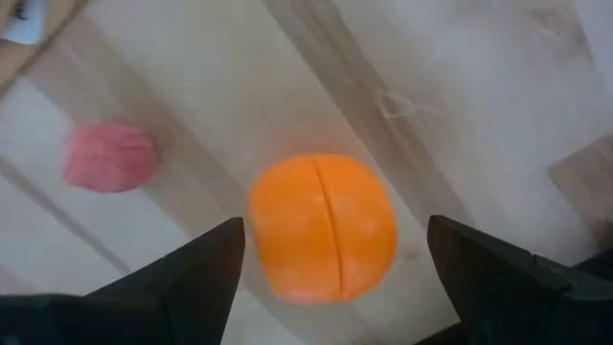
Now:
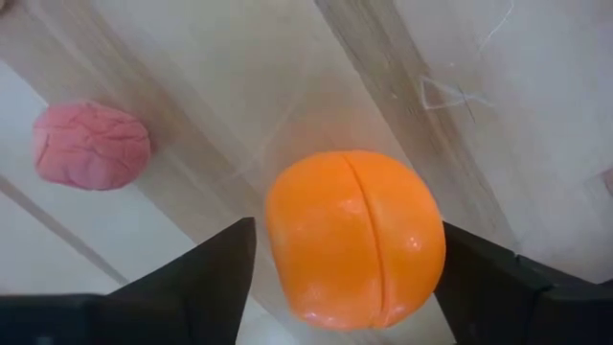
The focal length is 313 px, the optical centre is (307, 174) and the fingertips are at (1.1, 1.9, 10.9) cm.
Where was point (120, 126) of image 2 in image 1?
[131, 140]
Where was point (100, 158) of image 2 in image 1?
[115, 166]
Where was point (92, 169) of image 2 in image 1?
[109, 175]
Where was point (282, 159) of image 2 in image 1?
[264, 163]
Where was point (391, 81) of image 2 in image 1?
[354, 96]
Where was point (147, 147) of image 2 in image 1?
[153, 155]
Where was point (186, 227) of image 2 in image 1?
[182, 223]
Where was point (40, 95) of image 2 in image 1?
[66, 116]
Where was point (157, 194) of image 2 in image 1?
[160, 194]
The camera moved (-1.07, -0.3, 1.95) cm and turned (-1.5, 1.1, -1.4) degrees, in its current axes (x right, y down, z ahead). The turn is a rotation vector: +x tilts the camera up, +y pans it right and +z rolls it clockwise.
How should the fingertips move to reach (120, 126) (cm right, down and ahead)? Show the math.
In image 1: (131, 140)
Lens distortion: small
Corrected for the turn = (131, 140) rotated by (1.5, -1.1, 1.4) degrees = (123, 127)
Disparity in x = 123 - 120 = 3 px, too small to triangulate
Depth ~ 9.5 cm
Right of the camera = (x - centre x) * depth / focal length = (120 - 307) * 9.5 / 313 = -5.7 cm
Down from the camera = (y - centre y) * depth / focal length = (126 - 174) * 9.5 / 313 = -1.5 cm
From the fingertips = (right, down, depth) - fingertips = (-5.7, -1.5, 9.5) - (1.1, 1.9, 10.9) = (-6.8, -3.4, -1.4) cm
Between the fingers? no
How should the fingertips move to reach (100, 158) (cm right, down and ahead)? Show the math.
In image 1: (115, 166)
Lens distortion: small
Corrected for the turn = (115, 166) rotated by (1.5, -1.1, 1.4) degrees = (107, 153)
Disparity in x = 107 - 100 = 7 px, too small to triangulate
Depth ~ 9.0 cm
Right of the camera = (x - centre x) * depth / focal length = (100 - 307) * 9.0 / 313 = -6.0 cm
Down from the camera = (y - centre y) * depth / focal length = (158 - 174) * 9.0 / 313 = -0.5 cm
From the fingertips = (right, down, depth) - fingertips = (-6.0, -0.5, 9.0) - (1.1, 1.9, 10.9) = (-7.1, -2.4, -1.9) cm
Between the fingers? no
